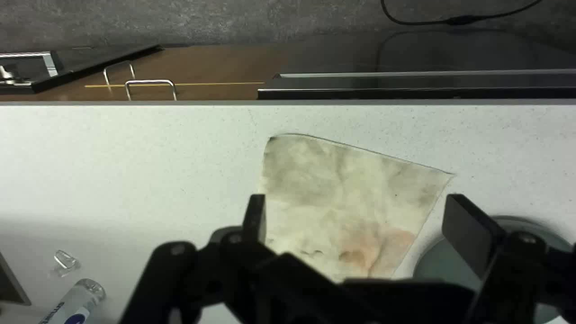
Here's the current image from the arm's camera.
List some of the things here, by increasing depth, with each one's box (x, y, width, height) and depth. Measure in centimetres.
1. stained beige cloth: [260, 135, 191, 147], 56.9 cm
2. gray round plate: [413, 216, 159, 108], 57.1 cm
3. clear plastic bottle: [40, 279, 66, 45], 73.0 cm
4. small clear plastic object: [54, 250, 27, 28], 77.4 cm
5. brown wooden cabinet: [0, 44, 293, 57], 80.0 cm
6. black cable: [380, 0, 162, 26], 113.5 cm

